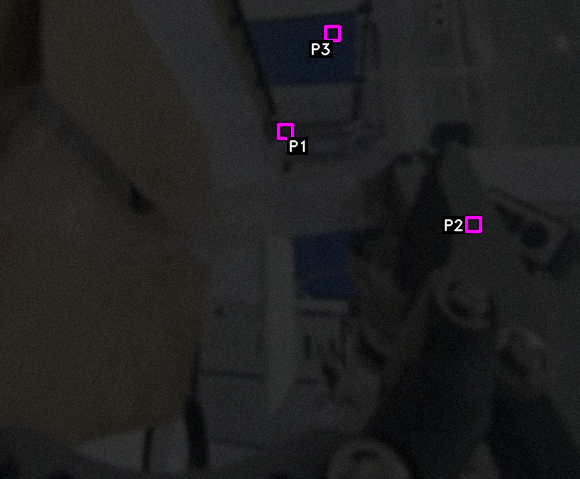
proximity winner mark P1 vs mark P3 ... Mark P3
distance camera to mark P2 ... 0.11m
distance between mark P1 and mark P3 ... 2.23m
